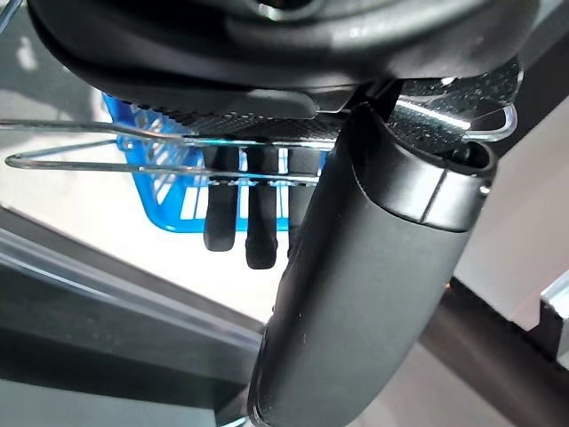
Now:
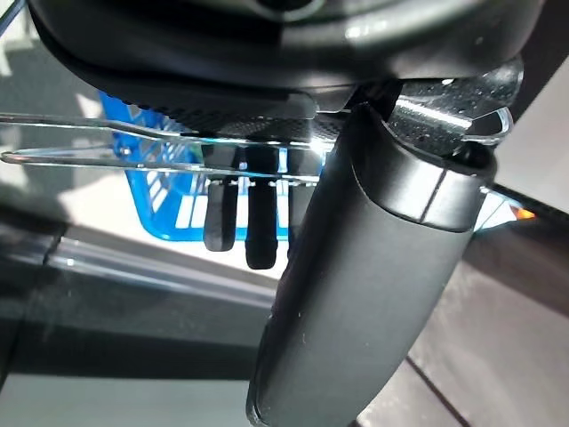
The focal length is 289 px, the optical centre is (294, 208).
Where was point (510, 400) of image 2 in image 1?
out of view
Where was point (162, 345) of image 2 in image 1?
[70, 349]
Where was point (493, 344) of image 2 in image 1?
[399, 390]
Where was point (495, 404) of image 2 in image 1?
out of view
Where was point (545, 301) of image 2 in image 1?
[447, 356]
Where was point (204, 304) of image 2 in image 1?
[129, 312]
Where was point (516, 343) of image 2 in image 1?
[417, 392]
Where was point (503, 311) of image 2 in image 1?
[412, 360]
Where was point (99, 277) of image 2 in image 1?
[16, 266]
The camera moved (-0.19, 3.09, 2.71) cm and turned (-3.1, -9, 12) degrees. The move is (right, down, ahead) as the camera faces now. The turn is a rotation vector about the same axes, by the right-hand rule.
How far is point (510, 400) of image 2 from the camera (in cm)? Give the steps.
Match in image 1: out of view, so can't triangulate
Depth by eye ≈ 73.9 cm
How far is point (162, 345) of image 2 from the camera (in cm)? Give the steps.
Match in image 1: (70, 349)
Lens distortion: small
Corrected for the turn = (70, 349) rotated by (3.1, 9, -12) degrees = (167, 352)
Parallax in y = 352 − 345 = 7 px, too small to triangulate
Depth by eye ≈ 66.7 cm
